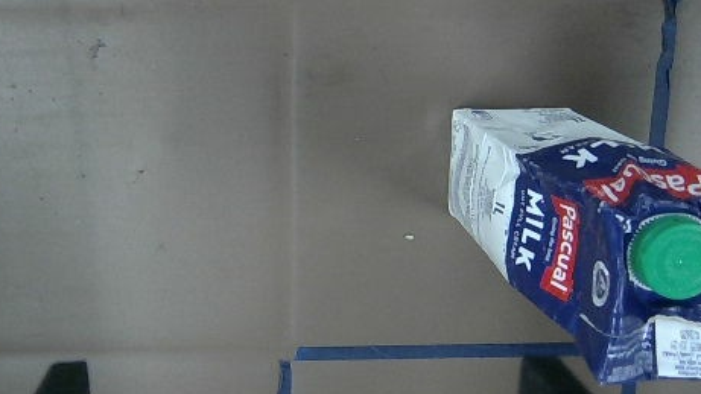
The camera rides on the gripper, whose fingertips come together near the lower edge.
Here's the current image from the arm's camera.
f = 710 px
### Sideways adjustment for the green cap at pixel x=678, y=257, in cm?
14.8cm right

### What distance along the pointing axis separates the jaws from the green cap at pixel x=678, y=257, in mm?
around 104mm

